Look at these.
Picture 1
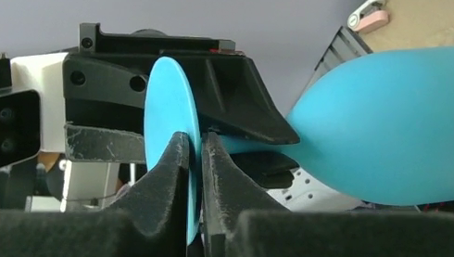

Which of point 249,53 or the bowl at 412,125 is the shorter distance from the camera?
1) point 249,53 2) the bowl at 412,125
2
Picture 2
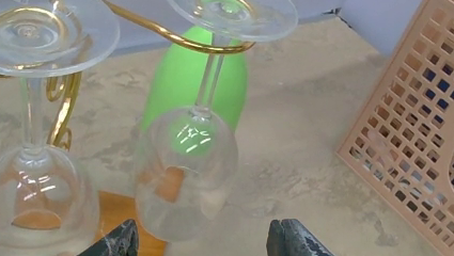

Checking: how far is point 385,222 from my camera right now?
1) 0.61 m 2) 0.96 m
1
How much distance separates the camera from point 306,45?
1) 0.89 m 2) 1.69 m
1
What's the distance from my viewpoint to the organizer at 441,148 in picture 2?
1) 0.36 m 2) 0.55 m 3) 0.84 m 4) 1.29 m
2
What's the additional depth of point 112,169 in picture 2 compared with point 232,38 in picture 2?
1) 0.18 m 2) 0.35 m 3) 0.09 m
2
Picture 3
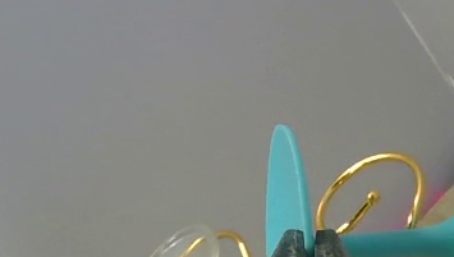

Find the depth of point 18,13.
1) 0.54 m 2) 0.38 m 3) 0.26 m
1
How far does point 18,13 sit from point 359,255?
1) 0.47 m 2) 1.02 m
1
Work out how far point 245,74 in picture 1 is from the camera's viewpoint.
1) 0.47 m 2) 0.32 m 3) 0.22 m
3
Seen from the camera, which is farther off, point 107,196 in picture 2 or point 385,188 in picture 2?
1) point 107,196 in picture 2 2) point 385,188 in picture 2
2
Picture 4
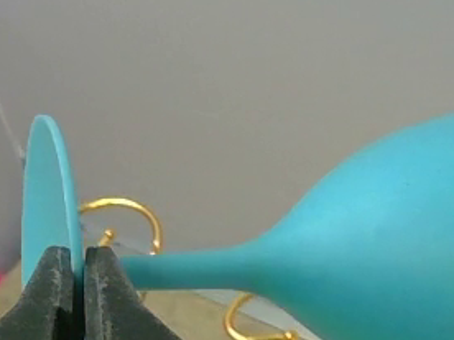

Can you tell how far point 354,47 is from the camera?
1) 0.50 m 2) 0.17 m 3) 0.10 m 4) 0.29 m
1
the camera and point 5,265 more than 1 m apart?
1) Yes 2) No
2
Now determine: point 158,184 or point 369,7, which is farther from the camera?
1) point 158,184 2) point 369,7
1
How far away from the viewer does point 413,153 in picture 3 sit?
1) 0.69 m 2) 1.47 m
1
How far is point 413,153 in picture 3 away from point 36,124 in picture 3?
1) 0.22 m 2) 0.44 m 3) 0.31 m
2
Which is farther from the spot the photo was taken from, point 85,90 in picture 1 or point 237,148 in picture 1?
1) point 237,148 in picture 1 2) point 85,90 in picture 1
2
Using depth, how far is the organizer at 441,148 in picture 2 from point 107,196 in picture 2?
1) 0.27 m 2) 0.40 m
2
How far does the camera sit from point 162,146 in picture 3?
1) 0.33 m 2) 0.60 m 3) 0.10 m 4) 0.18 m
2
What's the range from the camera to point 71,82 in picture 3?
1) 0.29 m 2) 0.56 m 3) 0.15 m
2
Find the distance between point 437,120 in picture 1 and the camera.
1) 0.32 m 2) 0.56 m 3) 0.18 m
3
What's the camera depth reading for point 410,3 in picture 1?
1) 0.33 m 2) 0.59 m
2
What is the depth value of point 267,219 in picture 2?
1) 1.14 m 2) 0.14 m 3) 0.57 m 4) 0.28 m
3
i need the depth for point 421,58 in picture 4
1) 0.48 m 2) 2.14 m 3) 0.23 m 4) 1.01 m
1
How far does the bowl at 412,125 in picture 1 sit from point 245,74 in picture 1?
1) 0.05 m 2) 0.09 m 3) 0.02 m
2
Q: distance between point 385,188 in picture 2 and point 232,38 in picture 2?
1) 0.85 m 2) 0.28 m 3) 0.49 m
3
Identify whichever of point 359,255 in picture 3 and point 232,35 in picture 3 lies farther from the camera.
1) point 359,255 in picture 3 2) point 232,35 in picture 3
2
